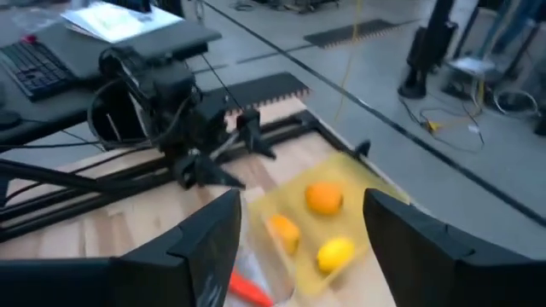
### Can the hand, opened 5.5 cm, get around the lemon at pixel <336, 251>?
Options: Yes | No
Yes

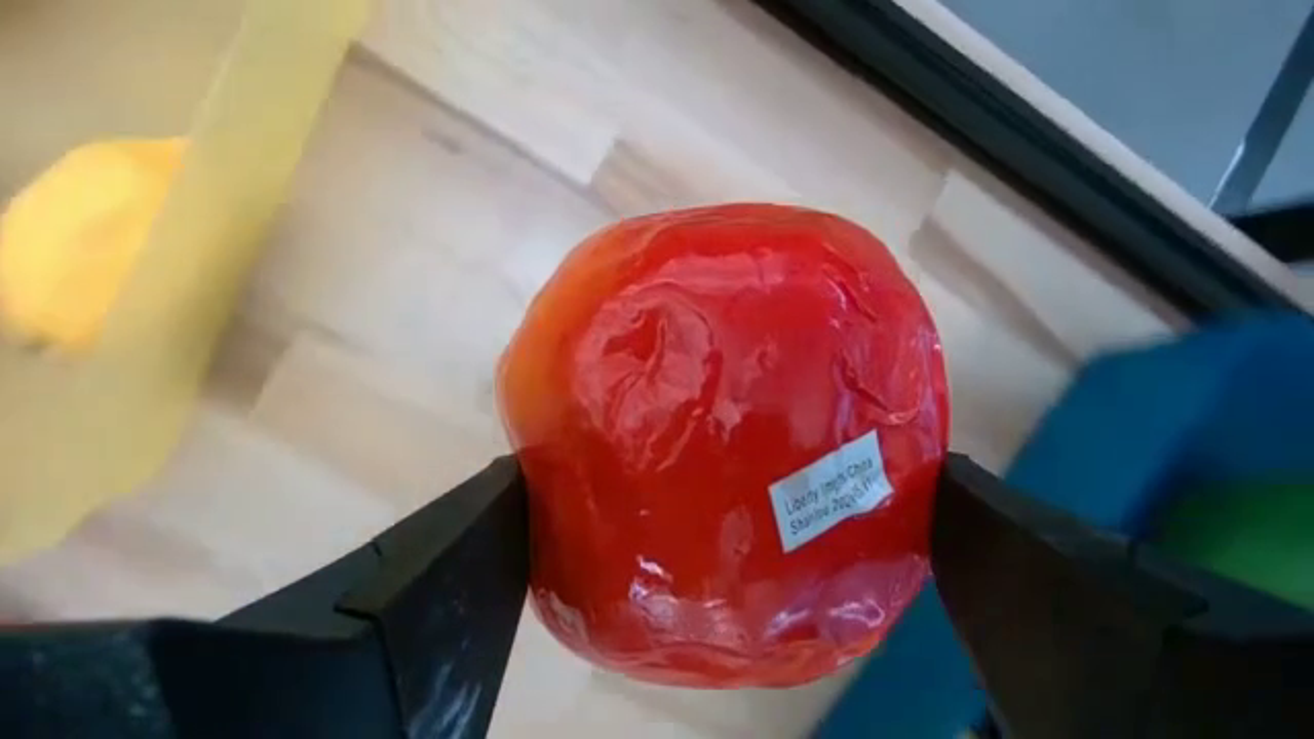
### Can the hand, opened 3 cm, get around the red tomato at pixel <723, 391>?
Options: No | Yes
No

